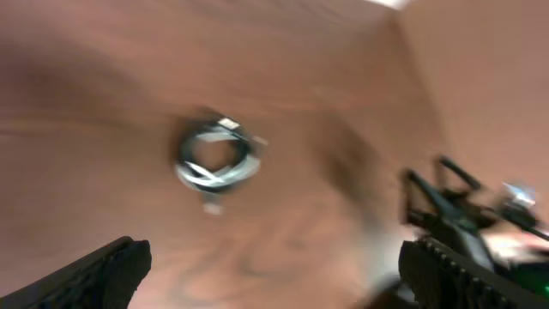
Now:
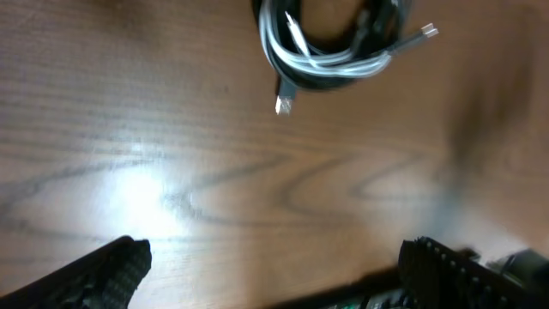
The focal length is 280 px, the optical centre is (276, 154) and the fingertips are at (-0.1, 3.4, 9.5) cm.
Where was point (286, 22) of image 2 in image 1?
[189, 166]
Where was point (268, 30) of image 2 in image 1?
[182, 173]
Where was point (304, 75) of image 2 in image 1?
[218, 187]
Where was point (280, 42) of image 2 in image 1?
[194, 176]
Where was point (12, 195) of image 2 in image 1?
out of view
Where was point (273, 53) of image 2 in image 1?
[189, 182]
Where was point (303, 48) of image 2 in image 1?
[205, 174]
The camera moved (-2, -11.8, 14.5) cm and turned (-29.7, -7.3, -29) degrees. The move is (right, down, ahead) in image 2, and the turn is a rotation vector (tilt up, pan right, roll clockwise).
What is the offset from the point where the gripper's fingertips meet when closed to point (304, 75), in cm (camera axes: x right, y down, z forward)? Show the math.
In image 1: (218, 187)
Lens distortion: small
Corrected for the turn = (218, 187) rotated by (29.7, 7.3, 29) degrees = (279, 15)
Shift in y = 15 - 75 = -60 px
Pixels from centre = 15 - 154 = -139 px
Depth = (focal length · move down - pixels from centre · move ahead) / shift = (280 · (-11.8) - (-139) · 14.5) / (-60) = (-3304 - (-2015.5)) / (-60) = -1288.5 / (-60) = 21.5 cm
Right of the camera = (x - centre x) · depth / focal length = (304 - 276) · 21.5 / 280 = 2.1 cm
Down from the camera = (y - centre y) · depth / focal length = (75 - 154) · 21.5 / 280 = -6.1 cm
From the fingertips = (right, down, depth) - fingertips = (2.1, -6.1, 21.5) - (-0.1, 3.4, 9.5) = (2.2, -9.5, 12.0) cm
Would closing now pinch that exact spot? no
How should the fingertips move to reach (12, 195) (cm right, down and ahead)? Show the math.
In image 1: out of view, so can't triangulate
Estimated depth ≈ 17.4 cm
Right of the camera ≈ -16.7 cm
Down from the camera ≈ 2.5 cm
From the fingertips = (right, down, depth) - fingertips = (-16.7, 2.5, 17.4) - (-0.1, 3.4, 9.5) = (-16.6, -0.9, 7.9) cm
Would closing now pinch that exact spot? no
